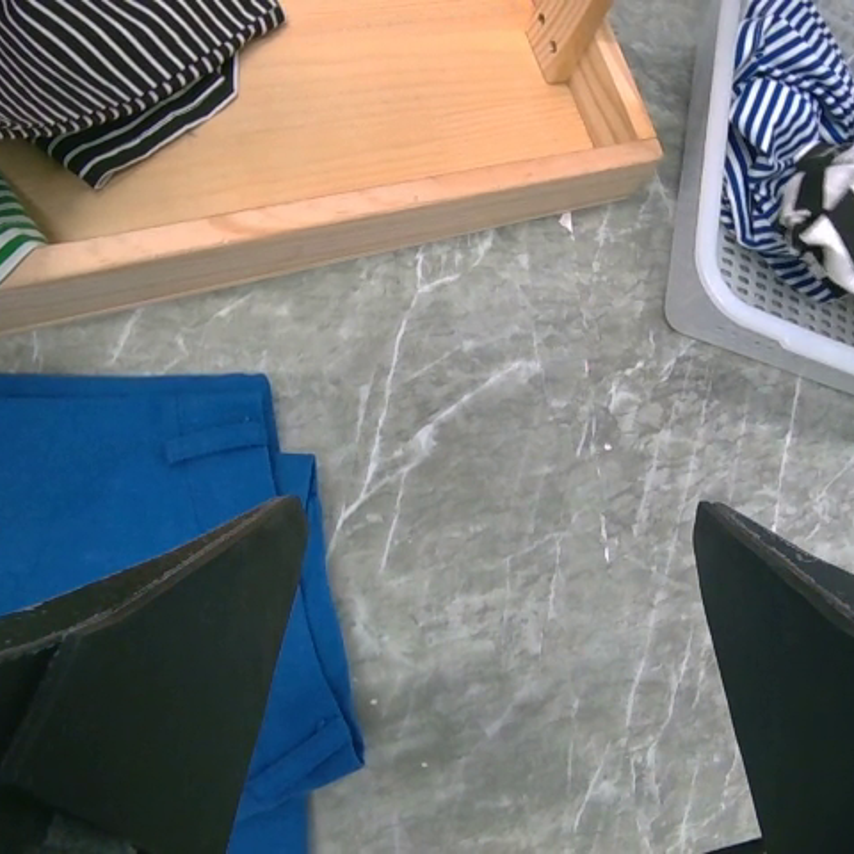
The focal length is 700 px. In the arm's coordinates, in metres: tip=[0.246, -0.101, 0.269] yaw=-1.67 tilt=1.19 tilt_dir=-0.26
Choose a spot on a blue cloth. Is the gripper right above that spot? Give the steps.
Blue cloth: at (88, 472)
Where the gripper would land: (336, 578)
Error right in the image ≈ -0.121 m
Error up in the image ≈ 0.041 m
Image right, in the arm's axes = (cos(yaw), sin(yaw)) = (cos(-1.67), sin(-1.67)) = (-0.099, -0.995)
Image up, in the arm's axes = (-sin(yaw), cos(yaw)) = (0.995, -0.099)
Move = error right × image right + error up × image up = -0.121 × (-0.099, -0.995) + 0.041 × (0.995, -0.099) = (0.053, 0.116) m
Target = tip + move = (0.246, -0.101) + (0.053, 0.116) = (0.299, 0.015) m
Length of the move = √(0.053² + 0.116²) = 0.128 m
Lined up (within 0.02 m)? 0.128 ≥ 0.02, so no
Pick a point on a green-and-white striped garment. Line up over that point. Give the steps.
Green-and-white striped garment: at (0, 235)
Where the gripper would land: (336, 578)
Error right in the image ≈ -0.167 m
Error up in the image ≈ 0.141 m
Image right, in the arm's axes = (cos(yaw), sin(yaw)) = (cos(-1.67), sin(-1.67)) = (-0.099, -0.995)
Image up, in the arm's axes = (-sin(yaw), cos(yaw)) = (0.995, -0.099)
Move = error right × image right + error up × image up = -0.167 × (-0.099, -0.995) + 0.141 × (0.995, -0.099) = (0.157, 0.152) m
Target = tip + move = (0.246, -0.101) + (0.157, 0.152) = (0.403, 0.051) m
Length of the move = √(0.157² + 0.152²) = 0.219 m
Lined up before moving (within 0.02 m)? 0.219 ≥ 0.02, so no
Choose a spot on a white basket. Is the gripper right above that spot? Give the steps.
White basket: at (748, 321)
Where the gripper would land: (336, 578)
Error right in the image ≈ 0.198 m
Error up in the image ≈ 0.142 m
Image right, in the arm's axes = (cos(yaw), sin(yaw)) = (cos(-1.67), sin(-1.67)) = (-0.099, -0.995)
Image up, in the arm's axes = (-sin(yaw), cos(yaw)) = (0.995, -0.099)
Move = error right × image right + error up × image up = 0.198 × (-0.099, -0.995) + 0.142 × (0.995, -0.099) = (0.122, -0.211) m
Target = tip + move = (0.246, -0.101) + (0.122, -0.211) = (0.368, -0.312) m
Length of the move = √(0.122² + (-0.211)²) = 0.244 m
Lined up (within 0.02 m)? 0.244 ≥ 0.02, so no
